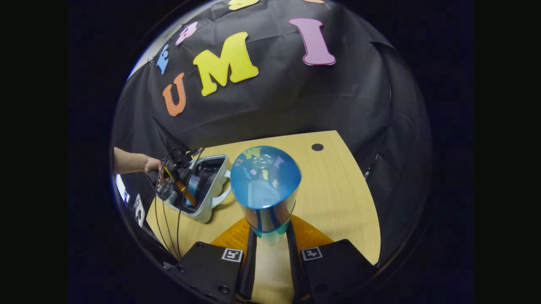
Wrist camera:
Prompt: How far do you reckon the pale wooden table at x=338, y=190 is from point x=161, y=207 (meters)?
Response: About 0.83 meters

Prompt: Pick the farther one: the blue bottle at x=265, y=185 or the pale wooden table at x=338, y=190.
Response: The pale wooden table

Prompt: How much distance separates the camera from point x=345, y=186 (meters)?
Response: About 0.42 meters

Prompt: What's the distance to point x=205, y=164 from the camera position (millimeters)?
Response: About 651 millimeters

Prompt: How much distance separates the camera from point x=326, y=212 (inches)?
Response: About 14 inches

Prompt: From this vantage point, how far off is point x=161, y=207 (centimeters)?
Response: About 53 centimeters

